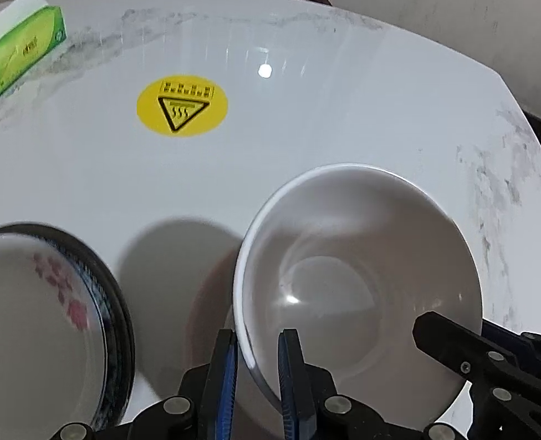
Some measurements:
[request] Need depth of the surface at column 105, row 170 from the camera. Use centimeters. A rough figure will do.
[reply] 29 cm.
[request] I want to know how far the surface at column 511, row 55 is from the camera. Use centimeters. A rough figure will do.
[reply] 126 cm.
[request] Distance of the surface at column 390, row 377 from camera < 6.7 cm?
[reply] Nope.
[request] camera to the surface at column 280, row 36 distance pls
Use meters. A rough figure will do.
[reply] 0.45 m.
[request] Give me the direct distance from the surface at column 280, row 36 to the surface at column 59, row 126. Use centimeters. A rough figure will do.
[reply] 33 cm.
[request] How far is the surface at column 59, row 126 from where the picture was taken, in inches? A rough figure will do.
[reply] 12 in.
